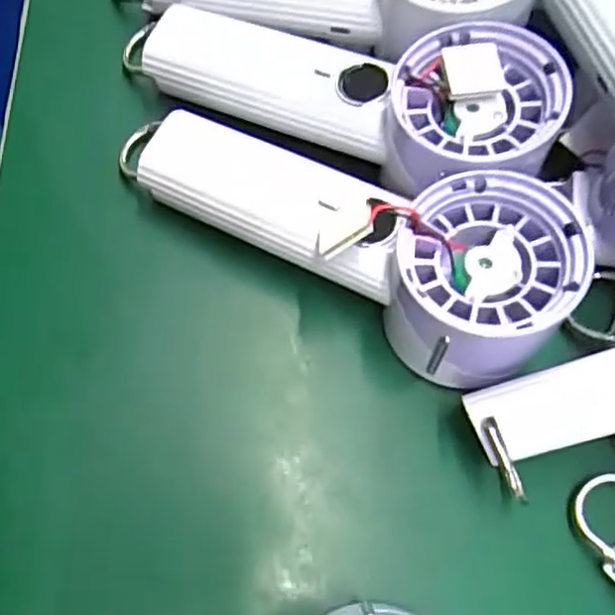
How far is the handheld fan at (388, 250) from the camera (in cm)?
26.1
